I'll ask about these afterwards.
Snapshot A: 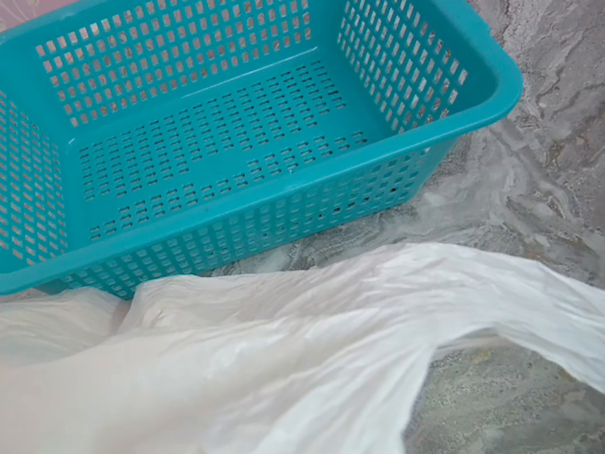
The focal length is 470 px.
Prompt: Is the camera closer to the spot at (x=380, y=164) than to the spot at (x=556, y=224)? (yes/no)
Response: yes

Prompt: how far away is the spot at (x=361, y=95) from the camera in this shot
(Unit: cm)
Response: 45.5 cm

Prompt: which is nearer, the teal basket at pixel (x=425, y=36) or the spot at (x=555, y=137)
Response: the teal basket at pixel (x=425, y=36)

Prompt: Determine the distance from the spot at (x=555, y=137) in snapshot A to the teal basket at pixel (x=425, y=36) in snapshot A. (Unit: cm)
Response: 13.7 cm

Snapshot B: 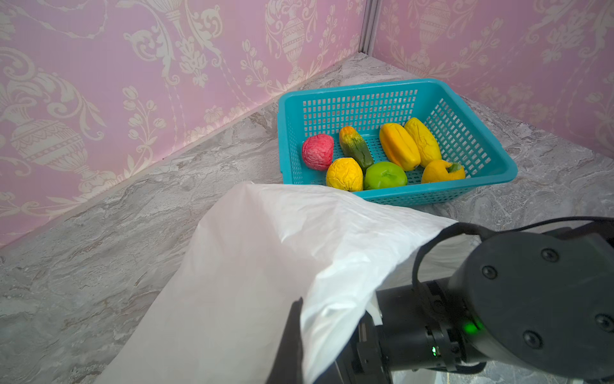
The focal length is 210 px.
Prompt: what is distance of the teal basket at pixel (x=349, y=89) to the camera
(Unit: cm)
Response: 45.2 cm

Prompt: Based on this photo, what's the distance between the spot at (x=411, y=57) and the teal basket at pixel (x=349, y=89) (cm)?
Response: 42.4 cm

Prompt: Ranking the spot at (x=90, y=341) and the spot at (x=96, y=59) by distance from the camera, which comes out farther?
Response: the spot at (x=96, y=59)

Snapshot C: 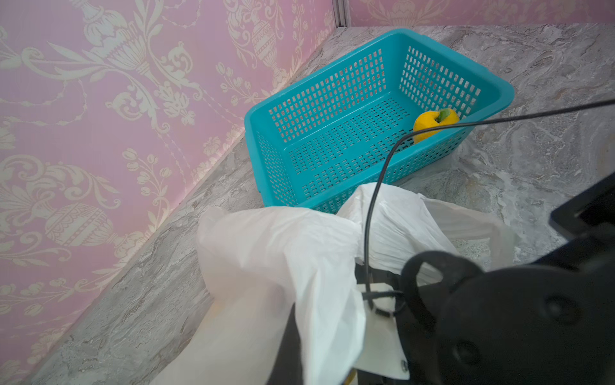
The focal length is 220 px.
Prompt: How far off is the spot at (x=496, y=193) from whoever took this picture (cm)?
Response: 31.3 cm

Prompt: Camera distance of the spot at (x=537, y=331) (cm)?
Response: 6.1 cm

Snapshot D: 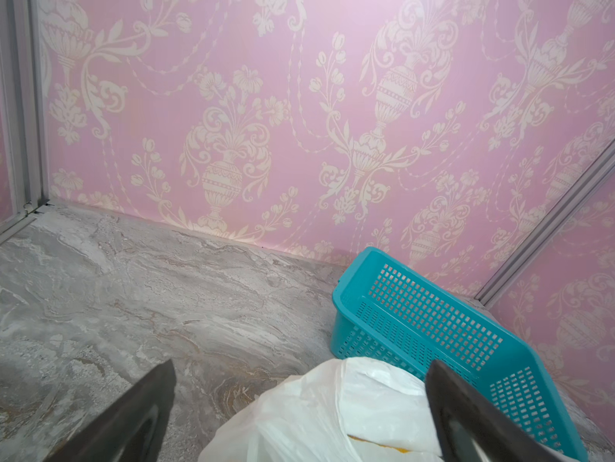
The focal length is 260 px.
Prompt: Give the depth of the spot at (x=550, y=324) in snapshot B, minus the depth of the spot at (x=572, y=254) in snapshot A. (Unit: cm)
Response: -28.1 cm

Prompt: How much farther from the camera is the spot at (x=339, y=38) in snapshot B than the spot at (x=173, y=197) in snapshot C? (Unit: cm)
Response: 17.1 cm

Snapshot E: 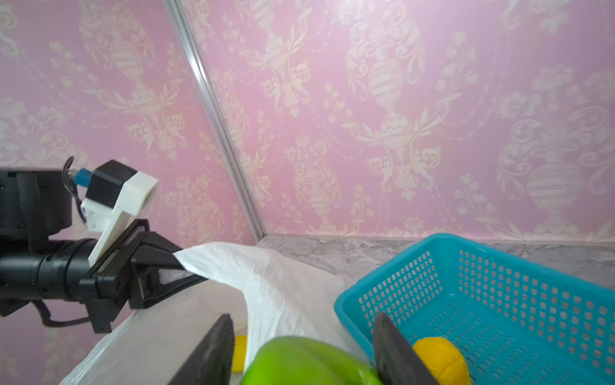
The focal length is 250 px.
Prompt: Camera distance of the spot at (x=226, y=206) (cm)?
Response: 92.7 cm

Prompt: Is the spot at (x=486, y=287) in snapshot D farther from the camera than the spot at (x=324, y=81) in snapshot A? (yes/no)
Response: yes

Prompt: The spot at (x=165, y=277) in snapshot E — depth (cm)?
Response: 27.7 cm

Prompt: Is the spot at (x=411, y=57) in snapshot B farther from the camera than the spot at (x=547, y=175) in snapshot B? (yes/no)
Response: yes

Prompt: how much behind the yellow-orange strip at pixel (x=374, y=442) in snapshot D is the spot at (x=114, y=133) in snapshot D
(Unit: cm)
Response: 25.1 cm

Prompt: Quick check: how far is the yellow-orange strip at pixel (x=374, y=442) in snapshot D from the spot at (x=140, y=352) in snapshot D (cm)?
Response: 28.3 cm

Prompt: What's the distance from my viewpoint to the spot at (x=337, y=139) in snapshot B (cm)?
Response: 51.7 cm

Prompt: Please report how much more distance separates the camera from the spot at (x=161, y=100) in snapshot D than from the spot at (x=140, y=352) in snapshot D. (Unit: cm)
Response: 13.3 cm

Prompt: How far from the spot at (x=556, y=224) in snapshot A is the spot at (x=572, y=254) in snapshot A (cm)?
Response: 2.4 cm

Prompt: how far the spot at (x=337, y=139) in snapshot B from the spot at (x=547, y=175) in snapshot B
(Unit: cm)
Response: 43.4 cm

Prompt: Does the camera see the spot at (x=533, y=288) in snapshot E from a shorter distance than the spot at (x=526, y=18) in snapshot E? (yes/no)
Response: yes

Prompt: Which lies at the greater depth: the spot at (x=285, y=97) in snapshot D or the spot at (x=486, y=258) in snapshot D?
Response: the spot at (x=486, y=258) in snapshot D

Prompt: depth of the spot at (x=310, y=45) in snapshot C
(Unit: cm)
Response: 69.7 cm

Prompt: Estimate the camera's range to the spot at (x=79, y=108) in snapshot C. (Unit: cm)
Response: 35.7 cm

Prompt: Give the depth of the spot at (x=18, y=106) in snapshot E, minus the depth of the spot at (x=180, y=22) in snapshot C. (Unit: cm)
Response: 9.6 cm

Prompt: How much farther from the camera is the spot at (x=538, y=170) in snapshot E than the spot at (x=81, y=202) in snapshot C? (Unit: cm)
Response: 10.4 cm

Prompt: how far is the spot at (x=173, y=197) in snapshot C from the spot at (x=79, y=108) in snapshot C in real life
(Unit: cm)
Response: 23.1 cm

